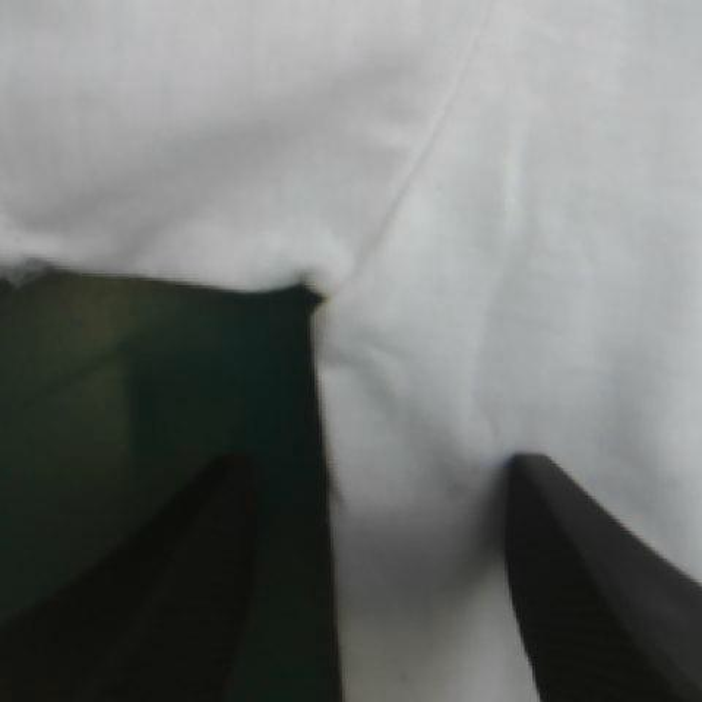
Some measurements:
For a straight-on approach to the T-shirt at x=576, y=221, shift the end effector three centimetres to the right and five centimetres up.
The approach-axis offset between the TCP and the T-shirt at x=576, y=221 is one centimetre.
